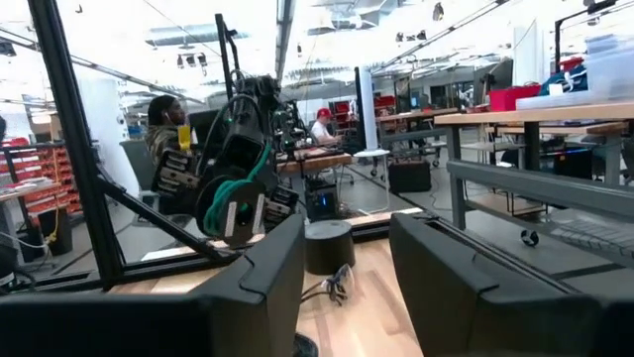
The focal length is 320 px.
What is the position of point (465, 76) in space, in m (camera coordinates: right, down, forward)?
(2.393, -1.578, 5.089)

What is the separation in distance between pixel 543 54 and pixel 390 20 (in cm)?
238.1

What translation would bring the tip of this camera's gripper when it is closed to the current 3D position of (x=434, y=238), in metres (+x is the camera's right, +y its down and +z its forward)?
(0.020, -0.002, -0.027)

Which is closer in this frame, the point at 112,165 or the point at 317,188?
the point at 317,188

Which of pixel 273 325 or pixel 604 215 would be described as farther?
pixel 604 215

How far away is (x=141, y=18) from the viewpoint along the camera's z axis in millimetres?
4600

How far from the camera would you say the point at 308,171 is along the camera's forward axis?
216.7 centimetres

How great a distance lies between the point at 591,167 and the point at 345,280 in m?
3.104

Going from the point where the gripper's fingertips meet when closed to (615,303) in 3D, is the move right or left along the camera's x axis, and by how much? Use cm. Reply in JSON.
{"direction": "right", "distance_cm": 2.3}

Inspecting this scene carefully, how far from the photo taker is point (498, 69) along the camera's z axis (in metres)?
3.410

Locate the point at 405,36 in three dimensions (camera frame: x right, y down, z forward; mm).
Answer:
(1432, -2216, 5065)

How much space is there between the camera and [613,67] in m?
1.018

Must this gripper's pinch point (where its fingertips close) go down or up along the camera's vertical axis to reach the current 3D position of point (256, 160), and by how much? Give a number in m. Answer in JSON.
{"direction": "up", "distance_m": 0.039}

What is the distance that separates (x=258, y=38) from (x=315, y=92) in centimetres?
123.9

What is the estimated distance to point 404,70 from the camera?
5.230 metres

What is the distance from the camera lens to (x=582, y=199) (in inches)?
45.27

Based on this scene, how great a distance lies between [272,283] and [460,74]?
5785 millimetres

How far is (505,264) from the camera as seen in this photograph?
1.671 feet

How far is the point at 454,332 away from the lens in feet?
0.216

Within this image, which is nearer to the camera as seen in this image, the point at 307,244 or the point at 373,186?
the point at 307,244

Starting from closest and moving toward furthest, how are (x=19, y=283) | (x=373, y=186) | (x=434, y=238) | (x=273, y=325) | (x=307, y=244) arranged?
1. (x=273, y=325)
2. (x=434, y=238)
3. (x=307, y=244)
4. (x=19, y=283)
5. (x=373, y=186)

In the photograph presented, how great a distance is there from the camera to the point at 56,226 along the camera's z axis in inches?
132.35

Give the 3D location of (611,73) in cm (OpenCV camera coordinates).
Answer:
(96.5, -33.0, 103.2)

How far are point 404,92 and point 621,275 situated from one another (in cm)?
393.4

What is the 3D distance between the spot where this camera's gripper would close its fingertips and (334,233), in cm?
50.1

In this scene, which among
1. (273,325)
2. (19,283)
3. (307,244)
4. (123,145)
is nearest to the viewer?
(273,325)

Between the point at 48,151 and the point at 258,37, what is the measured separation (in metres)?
3.221
